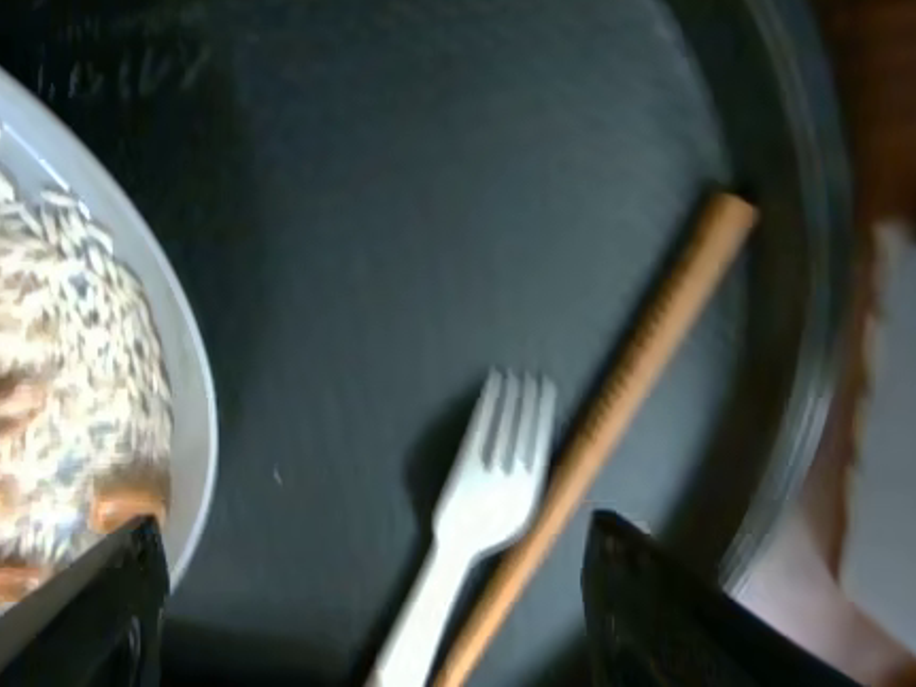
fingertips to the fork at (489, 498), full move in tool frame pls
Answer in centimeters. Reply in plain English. In the end effector's frame, the offset from the fingertips to the fork at (489, 498) is 3.0 centimeters right, 5.4 centimeters down and 7.1 centimeters forward.
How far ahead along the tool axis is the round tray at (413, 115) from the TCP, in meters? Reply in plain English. In the pointing direction, the distance still to close between the jaws and the round tray at (413, 115) is 0.076 meters.
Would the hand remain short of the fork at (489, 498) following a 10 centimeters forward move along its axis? No
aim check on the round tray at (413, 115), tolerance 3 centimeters No
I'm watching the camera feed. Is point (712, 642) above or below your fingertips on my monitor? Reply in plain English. Point (712, 642) appears below the fingertips in the photo.
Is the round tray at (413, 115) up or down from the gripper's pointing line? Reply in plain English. To aim directly at the round tray at (413, 115), the end effector must shift, in its own frame, up.
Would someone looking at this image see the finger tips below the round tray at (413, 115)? Yes.
